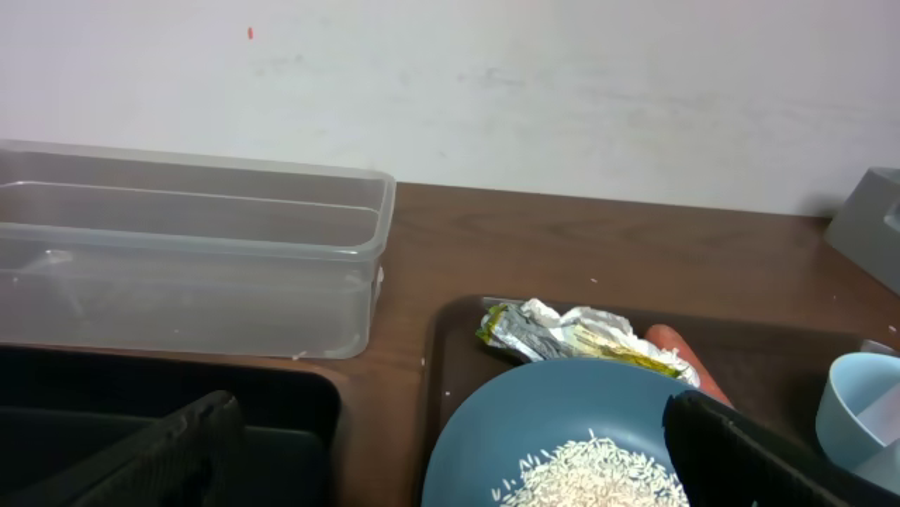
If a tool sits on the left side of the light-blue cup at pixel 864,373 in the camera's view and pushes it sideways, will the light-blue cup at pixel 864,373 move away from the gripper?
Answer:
yes
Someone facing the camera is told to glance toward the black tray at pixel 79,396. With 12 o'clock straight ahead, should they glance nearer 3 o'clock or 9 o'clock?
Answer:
3 o'clock
